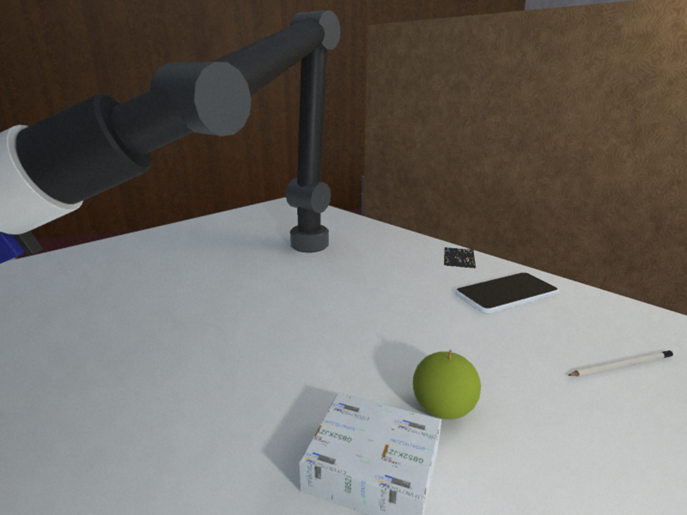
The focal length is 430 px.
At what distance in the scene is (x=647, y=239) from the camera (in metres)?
0.853

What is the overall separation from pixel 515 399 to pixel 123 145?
0.438 meters

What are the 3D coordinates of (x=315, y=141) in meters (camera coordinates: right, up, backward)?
(-0.048, 0.201, -0.739)

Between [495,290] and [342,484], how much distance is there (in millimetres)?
414

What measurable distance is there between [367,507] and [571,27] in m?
0.937

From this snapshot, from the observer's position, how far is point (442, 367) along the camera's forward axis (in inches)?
15.66

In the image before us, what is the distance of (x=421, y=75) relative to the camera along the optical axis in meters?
1.117

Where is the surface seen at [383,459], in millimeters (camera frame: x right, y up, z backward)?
(31, -157, -332)

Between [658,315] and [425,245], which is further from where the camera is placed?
[425,245]

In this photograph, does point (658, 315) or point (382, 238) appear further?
point (382, 238)

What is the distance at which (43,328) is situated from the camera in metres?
0.561

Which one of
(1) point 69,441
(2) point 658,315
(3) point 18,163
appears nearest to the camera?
(3) point 18,163

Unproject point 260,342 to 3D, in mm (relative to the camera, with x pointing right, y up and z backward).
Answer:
(-103, -105, -534)

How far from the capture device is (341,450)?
1.116 ft

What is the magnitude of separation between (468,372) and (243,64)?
35.5 cm

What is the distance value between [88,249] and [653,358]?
0.906 metres

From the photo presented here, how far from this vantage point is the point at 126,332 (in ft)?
1.812

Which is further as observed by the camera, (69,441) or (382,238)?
(382,238)

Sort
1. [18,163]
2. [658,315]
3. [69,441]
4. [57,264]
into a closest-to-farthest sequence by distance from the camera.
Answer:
[18,163]
[69,441]
[658,315]
[57,264]

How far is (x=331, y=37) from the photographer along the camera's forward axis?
693 millimetres

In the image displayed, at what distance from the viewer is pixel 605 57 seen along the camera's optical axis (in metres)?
0.821

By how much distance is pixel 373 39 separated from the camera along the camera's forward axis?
3.915 feet

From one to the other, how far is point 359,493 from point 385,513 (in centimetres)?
2.4
